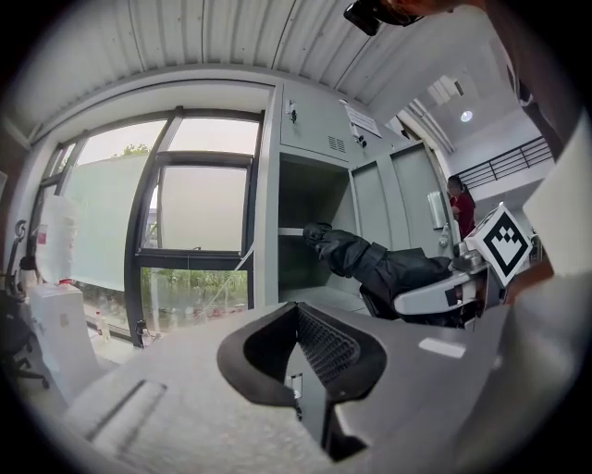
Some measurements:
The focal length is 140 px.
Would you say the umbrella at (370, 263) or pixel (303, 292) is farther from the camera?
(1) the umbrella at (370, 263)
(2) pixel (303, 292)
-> 2
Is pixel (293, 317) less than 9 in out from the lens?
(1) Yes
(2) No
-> 1
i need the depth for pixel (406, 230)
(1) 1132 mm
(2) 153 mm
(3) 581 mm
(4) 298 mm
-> 4
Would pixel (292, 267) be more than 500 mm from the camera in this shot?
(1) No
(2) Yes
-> 2
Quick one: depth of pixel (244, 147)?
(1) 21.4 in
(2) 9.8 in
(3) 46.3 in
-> 3
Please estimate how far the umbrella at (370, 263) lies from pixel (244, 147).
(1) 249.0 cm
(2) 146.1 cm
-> 2
